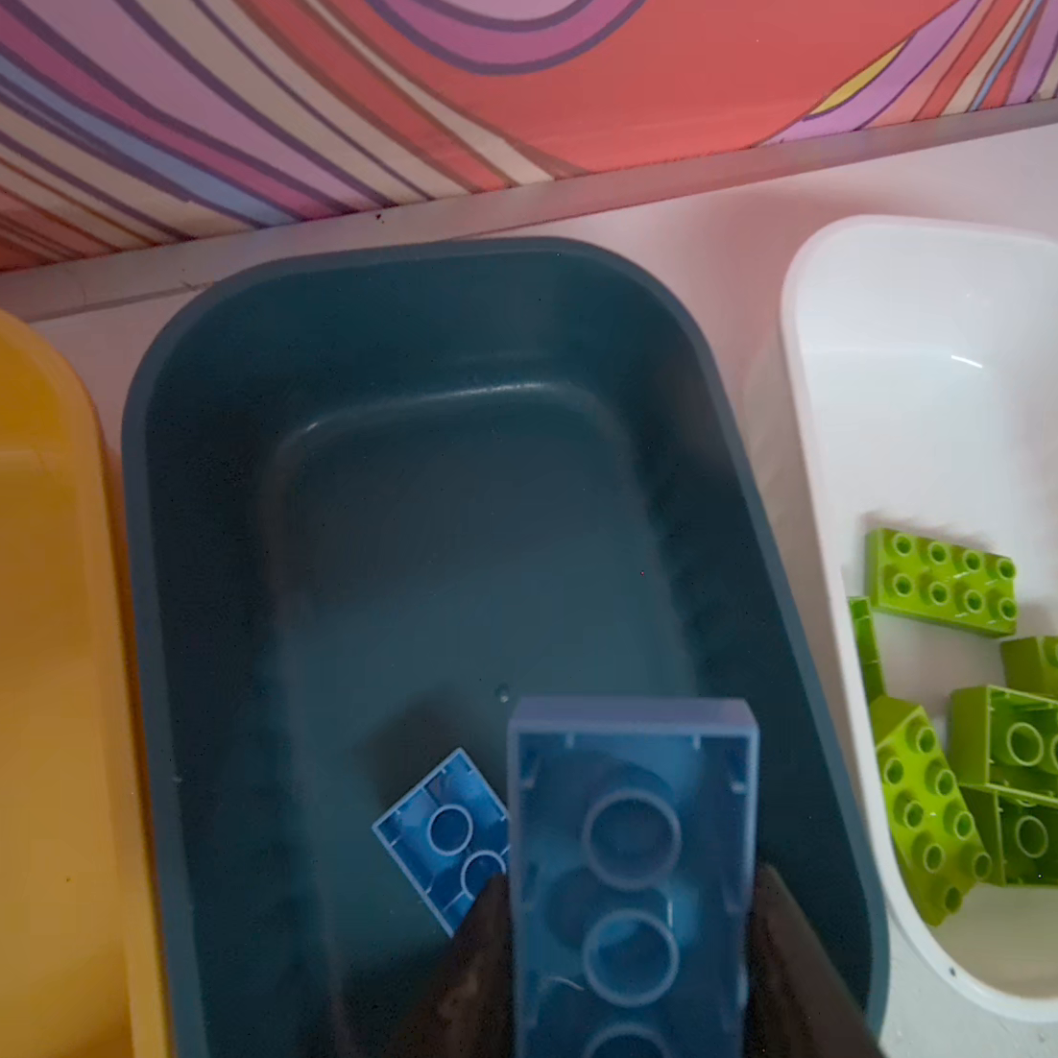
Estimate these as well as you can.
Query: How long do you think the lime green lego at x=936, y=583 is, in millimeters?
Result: 64 mm
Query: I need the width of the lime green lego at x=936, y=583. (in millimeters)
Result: 30 mm
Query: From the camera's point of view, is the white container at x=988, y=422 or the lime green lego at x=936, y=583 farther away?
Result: the white container
